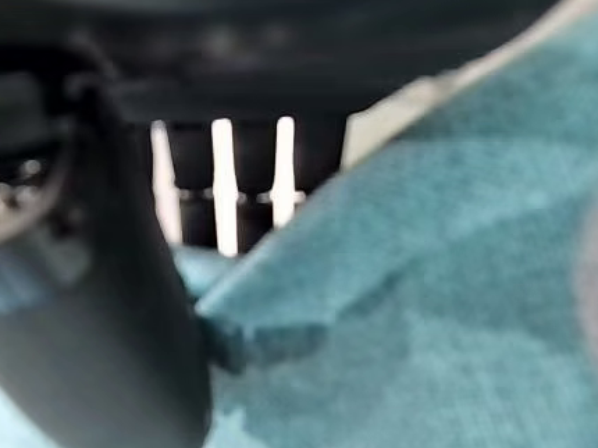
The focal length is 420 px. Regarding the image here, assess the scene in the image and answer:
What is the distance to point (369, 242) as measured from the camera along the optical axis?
0.111 m

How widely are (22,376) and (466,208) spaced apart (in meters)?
0.104

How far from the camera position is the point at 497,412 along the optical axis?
94mm

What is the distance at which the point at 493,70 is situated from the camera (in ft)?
0.383

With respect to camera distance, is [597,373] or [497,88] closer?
[597,373]

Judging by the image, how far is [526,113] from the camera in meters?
0.117

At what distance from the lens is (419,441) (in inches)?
4.06

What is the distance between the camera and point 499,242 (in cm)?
11.6

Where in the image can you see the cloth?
[427, 272]

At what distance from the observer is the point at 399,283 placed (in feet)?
0.372

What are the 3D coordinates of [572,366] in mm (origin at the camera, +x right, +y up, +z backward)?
(51, -27, -88)

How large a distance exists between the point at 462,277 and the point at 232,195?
0.257 feet

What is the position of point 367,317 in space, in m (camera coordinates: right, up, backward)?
(0.017, -0.024, -0.113)

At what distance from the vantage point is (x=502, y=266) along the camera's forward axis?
10.1cm

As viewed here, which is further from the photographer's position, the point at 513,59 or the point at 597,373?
the point at 513,59

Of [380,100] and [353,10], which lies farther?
[380,100]

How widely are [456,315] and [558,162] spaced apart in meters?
0.052

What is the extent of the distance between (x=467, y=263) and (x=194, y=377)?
0.073 metres
